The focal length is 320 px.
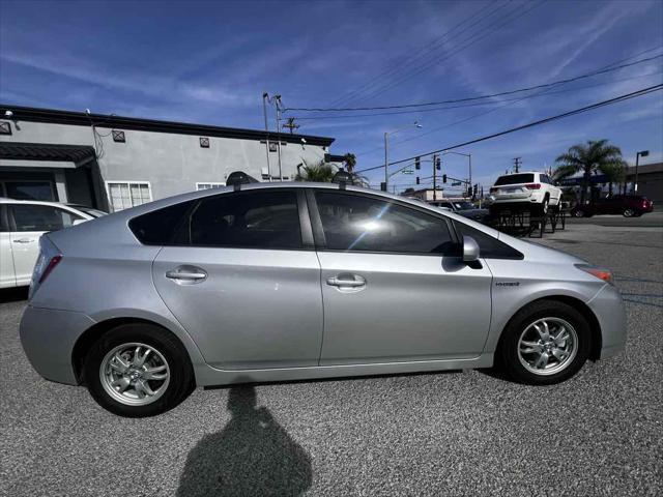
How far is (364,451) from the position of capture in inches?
73.4

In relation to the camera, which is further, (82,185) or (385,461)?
(82,185)

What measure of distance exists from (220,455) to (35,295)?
1563mm

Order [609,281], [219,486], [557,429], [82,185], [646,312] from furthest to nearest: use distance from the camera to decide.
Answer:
[82,185], [646,312], [609,281], [557,429], [219,486]

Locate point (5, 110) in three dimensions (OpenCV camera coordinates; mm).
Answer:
(-11896, -5050, 11750)

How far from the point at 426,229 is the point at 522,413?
4.52 ft

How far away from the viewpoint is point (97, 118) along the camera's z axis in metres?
13.3

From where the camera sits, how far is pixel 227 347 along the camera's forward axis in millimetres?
2096

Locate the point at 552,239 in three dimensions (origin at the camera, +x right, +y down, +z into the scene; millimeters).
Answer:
(8017, -319, 11664)

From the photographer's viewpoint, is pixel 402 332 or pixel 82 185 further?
pixel 82 185

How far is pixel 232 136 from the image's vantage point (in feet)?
53.8

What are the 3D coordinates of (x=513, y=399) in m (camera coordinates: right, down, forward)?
(1.29, 1.07, 2.29)

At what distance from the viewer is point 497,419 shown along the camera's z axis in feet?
6.85

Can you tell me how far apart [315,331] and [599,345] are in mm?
2153

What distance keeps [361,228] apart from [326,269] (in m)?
0.40

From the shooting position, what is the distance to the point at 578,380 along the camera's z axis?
248 centimetres

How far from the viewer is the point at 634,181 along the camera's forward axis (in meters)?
44.7

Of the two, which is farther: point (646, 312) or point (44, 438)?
point (646, 312)

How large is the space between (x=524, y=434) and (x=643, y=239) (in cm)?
1285

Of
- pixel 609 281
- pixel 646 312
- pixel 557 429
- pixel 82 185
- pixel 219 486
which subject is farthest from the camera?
pixel 82 185

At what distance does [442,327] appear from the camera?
221 cm

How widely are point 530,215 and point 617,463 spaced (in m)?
12.8

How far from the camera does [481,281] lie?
221 centimetres
